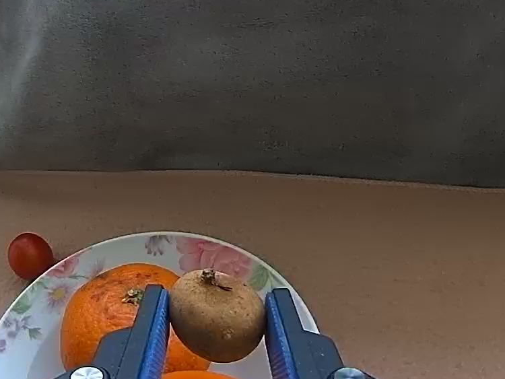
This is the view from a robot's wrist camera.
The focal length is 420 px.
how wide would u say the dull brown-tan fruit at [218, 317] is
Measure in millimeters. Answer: around 29 millimeters
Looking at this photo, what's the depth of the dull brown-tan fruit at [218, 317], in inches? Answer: around 4.2 inches
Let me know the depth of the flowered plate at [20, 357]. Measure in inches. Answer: around 7.9 inches
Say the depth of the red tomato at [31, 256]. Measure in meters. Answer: around 0.254 meters
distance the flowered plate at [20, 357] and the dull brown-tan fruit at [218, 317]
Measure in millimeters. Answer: around 155 millimeters
